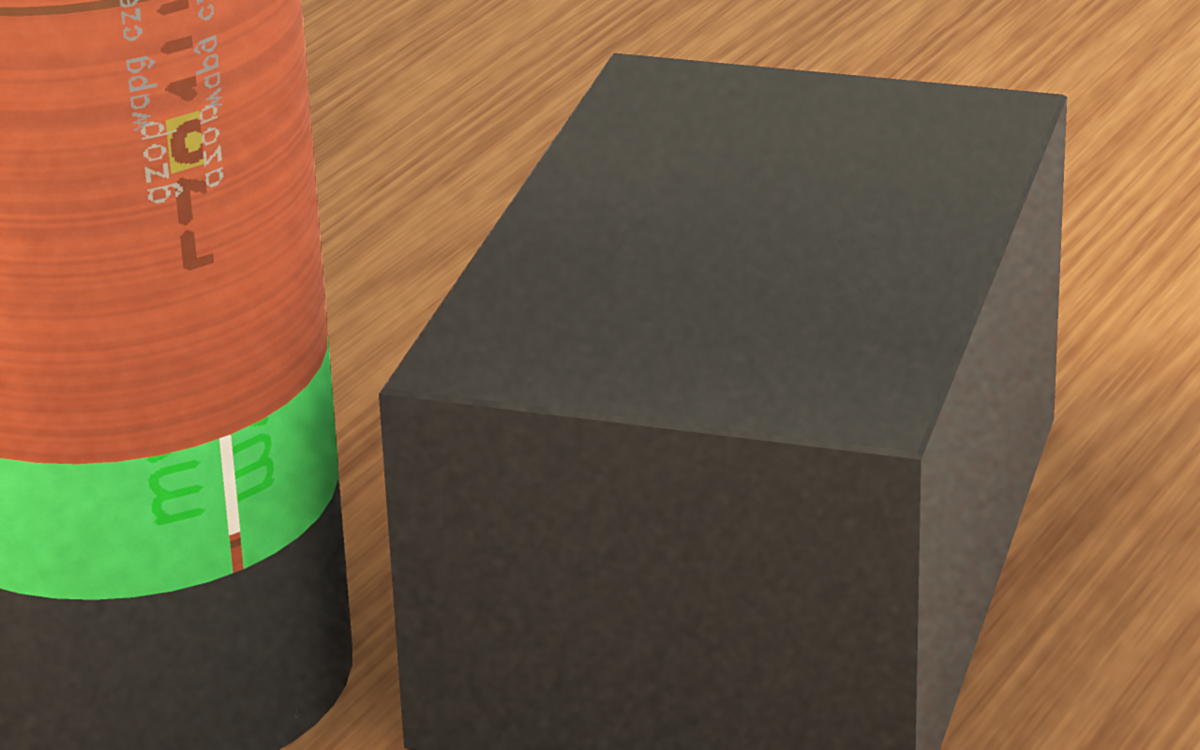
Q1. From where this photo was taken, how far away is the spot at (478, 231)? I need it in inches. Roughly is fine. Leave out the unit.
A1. 31

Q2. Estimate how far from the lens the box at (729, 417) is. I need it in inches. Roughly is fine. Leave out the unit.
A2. 22

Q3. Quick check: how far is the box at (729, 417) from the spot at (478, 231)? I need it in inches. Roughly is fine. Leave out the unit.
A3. 9

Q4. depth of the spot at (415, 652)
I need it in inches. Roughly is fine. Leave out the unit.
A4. 23

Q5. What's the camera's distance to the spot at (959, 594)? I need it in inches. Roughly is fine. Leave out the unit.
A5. 24

